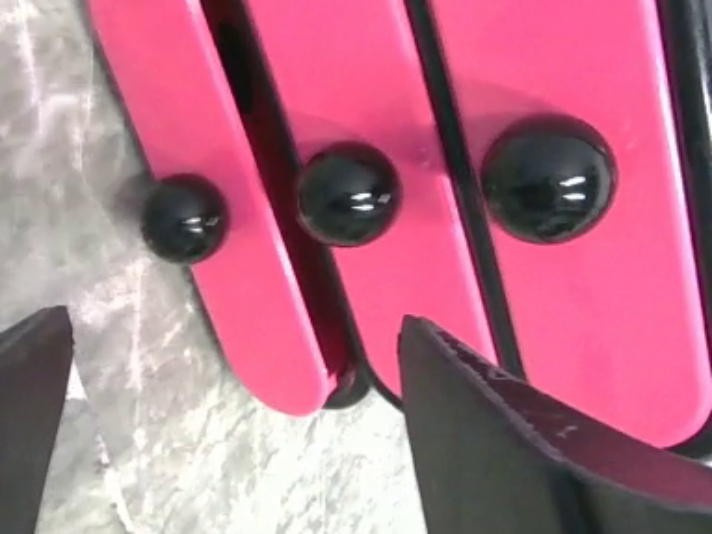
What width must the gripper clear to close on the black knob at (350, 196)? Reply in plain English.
1.1 in wide.

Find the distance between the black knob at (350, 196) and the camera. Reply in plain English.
7.8 in, roughly.

